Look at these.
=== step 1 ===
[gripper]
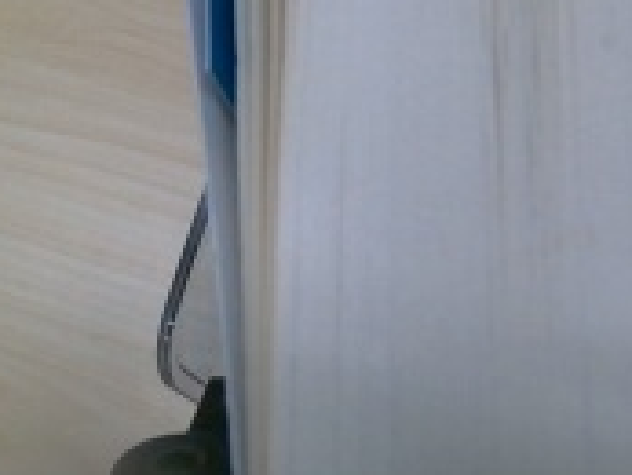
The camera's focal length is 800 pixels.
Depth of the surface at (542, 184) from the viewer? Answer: Around 6.4 cm.
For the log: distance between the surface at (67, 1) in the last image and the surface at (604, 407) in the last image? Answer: Around 37.2 cm.
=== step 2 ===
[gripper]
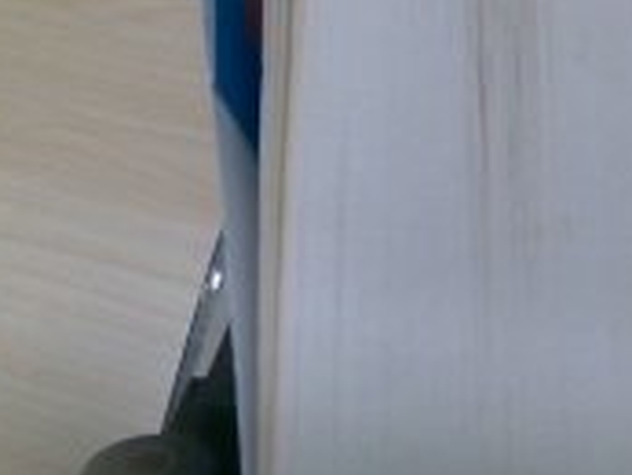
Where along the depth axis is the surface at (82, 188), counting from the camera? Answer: Around 33.9 cm.
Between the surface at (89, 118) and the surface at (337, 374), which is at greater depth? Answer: The surface at (89, 118).
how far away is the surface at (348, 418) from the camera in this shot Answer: Around 6.4 cm.
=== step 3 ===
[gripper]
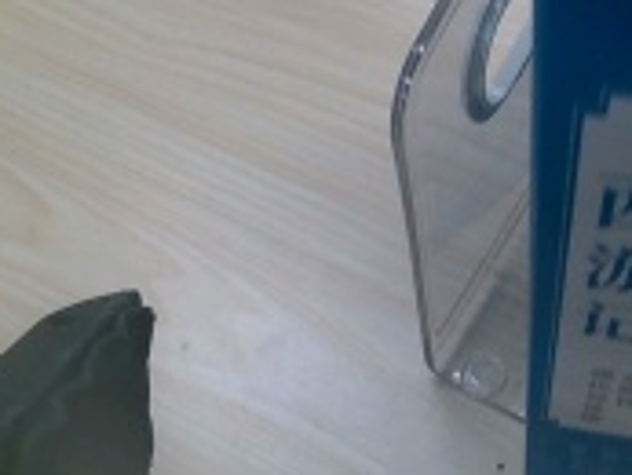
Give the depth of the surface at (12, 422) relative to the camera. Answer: Around 6.9 cm.
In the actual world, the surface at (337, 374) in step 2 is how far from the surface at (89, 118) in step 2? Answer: Around 31.1 cm.
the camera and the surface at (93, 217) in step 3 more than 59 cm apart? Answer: No.
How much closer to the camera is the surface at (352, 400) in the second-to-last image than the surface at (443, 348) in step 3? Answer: 21.8 cm.
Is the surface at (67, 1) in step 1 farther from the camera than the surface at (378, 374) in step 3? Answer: Yes.
